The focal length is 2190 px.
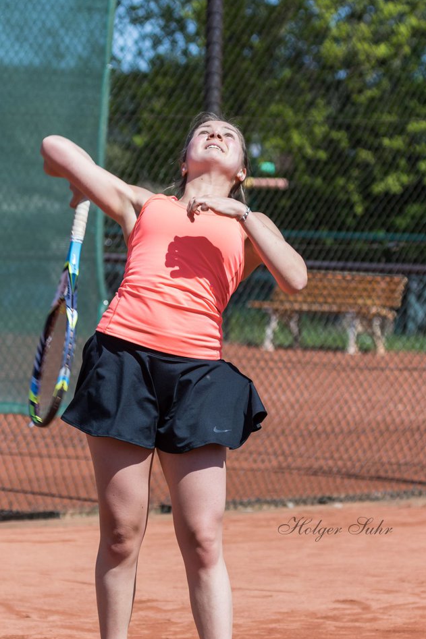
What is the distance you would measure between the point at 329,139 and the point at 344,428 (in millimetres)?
2766

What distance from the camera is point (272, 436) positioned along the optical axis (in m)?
17.2

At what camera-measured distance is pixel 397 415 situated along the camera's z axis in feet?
64.2

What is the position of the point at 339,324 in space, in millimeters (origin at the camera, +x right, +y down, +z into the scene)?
(1554, 58, 26846)

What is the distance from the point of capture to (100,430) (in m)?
5.32

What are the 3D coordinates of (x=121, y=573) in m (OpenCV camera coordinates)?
(-0.23, 0.64, 5.51)

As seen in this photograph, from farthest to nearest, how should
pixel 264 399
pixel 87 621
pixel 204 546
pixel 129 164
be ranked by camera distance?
1. pixel 264 399
2. pixel 129 164
3. pixel 87 621
4. pixel 204 546

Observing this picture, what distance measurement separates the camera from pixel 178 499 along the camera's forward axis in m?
5.47

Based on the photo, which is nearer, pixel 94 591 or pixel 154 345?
pixel 154 345

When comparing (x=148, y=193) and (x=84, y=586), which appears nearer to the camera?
(x=148, y=193)

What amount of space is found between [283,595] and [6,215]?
314cm

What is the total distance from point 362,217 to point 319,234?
2.14 metres

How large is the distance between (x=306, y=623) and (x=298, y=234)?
9.76 m

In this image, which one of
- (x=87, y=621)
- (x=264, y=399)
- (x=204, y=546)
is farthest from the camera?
(x=264, y=399)

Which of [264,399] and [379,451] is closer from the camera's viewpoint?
[379,451]

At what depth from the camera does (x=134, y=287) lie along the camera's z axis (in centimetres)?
562

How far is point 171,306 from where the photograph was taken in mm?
5523

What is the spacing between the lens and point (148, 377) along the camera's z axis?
5425 millimetres

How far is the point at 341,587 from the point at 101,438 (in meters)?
4.13

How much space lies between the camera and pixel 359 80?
1730 cm

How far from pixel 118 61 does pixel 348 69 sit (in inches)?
234

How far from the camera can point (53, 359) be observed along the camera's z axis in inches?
284

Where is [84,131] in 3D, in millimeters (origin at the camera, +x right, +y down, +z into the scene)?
(-681, -996, 11622)
